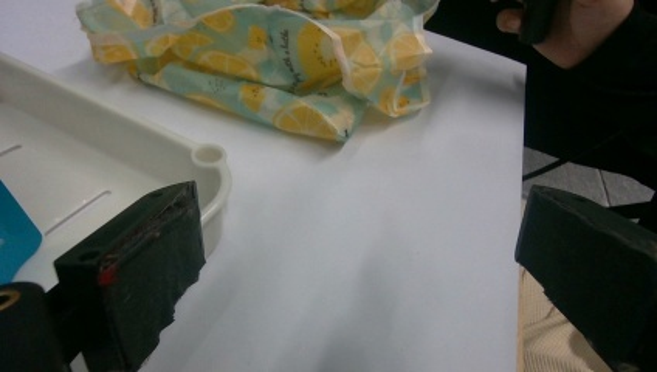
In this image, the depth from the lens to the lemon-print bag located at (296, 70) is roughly 24 centimeters.
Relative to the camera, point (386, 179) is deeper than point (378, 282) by 6 centimeters.
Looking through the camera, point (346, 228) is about 19 centimeters away.
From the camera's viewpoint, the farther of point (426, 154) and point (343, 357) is point (426, 154).
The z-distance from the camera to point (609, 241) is 7 centimeters.
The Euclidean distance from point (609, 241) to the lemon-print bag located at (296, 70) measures 21 centimeters.
